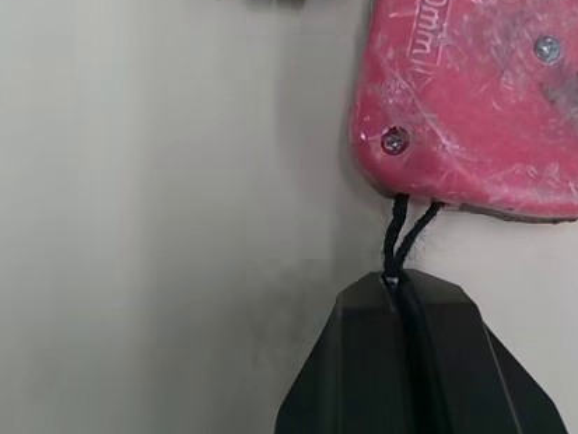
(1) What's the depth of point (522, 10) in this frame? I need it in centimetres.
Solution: 9.2 cm.
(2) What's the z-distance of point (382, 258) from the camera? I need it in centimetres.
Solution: 10.1 cm.
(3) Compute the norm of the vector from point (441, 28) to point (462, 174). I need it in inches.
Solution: 1.0 in.
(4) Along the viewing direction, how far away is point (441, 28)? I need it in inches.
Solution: 3.6 in.
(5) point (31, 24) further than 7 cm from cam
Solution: Yep.
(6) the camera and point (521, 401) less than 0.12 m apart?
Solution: Yep.
